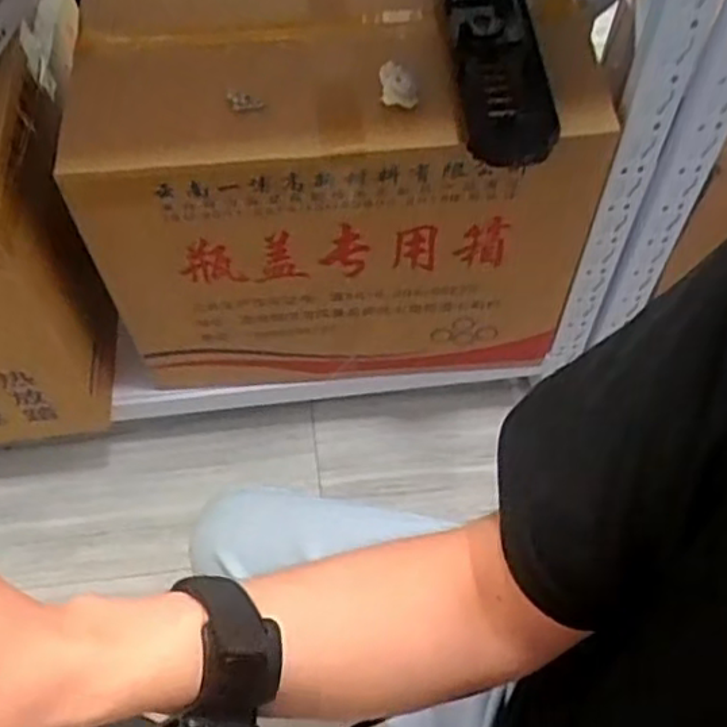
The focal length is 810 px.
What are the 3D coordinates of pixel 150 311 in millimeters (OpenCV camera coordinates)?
(-288, -70, 1083)

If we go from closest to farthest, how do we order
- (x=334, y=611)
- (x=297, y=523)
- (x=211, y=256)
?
(x=334, y=611)
(x=297, y=523)
(x=211, y=256)

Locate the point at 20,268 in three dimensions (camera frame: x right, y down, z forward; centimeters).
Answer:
(-39.4, -11.0, 91.3)

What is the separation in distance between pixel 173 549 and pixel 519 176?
2.595 ft

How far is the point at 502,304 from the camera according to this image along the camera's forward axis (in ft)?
3.642

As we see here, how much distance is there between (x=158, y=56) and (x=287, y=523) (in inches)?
25.60

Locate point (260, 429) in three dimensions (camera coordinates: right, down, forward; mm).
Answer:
(-173, 110, 1349)

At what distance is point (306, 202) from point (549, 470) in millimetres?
594

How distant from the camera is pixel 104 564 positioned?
1.249m

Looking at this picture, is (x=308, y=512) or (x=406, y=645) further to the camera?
(x=308, y=512)

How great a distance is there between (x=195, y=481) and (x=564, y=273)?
676 mm

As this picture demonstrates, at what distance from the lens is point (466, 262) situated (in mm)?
1026

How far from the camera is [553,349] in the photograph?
119.7 centimetres

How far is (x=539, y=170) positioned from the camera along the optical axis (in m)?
0.881

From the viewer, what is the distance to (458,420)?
135.6 cm

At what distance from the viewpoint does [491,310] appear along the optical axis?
111.9cm

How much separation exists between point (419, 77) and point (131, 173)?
403 millimetres

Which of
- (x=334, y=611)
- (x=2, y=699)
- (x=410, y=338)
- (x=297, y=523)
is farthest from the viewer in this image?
(x=410, y=338)

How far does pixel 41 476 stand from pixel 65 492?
5.4cm

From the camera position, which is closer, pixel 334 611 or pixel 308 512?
pixel 334 611

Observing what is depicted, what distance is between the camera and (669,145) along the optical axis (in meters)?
0.875

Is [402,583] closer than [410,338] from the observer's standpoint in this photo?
Yes

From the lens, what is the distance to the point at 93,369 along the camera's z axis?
1.141 metres
